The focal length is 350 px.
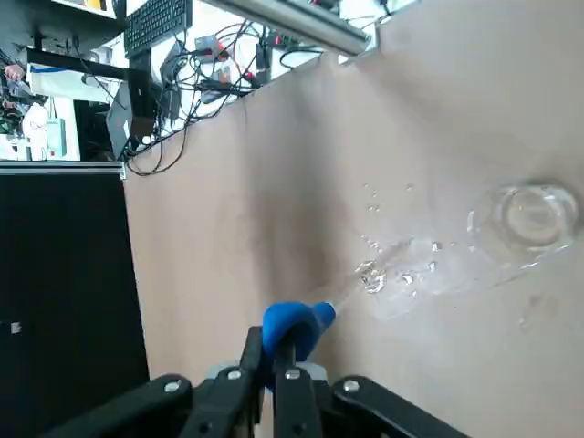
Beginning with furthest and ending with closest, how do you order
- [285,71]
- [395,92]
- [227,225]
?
1. [227,225]
2. [285,71]
3. [395,92]

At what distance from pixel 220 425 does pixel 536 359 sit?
549mm

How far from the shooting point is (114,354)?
1391mm

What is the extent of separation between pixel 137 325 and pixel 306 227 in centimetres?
107.0

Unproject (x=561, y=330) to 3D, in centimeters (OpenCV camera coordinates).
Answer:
(34.9, 14.3, 45.6)

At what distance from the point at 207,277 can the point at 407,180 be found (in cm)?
69.7

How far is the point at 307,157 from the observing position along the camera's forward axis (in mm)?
736

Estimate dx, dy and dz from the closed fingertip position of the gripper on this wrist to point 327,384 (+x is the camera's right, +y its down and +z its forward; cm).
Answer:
(1.9, -0.3, -4.4)

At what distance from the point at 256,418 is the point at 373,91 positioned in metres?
0.59

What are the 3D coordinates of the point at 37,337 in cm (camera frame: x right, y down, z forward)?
(-88.7, 40.5, 121.7)

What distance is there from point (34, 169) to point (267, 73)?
99.4cm

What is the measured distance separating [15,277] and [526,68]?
150.0cm

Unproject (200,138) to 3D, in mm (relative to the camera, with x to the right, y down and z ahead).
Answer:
(-268, -238, 1020)

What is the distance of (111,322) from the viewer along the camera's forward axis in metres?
1.40

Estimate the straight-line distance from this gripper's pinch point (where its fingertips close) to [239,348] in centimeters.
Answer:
88.8

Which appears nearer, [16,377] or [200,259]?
[200,259]

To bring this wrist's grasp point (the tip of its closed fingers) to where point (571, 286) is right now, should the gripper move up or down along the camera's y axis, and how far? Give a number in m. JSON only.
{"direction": "down", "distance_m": 0.028}

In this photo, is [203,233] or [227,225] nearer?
[227,225]

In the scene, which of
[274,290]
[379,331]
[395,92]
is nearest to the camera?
[395,92]

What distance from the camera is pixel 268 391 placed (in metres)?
0.13

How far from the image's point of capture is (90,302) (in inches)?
53.07

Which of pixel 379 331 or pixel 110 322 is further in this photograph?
pixel 110 322

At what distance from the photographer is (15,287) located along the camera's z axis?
1.19m

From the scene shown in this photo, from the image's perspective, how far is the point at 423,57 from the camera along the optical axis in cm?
54.6

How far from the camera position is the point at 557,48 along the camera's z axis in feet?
1.42

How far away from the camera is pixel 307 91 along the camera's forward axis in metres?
0.72

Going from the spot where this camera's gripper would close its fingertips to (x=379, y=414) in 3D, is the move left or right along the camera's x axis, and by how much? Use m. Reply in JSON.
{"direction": "right", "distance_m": 0.030}
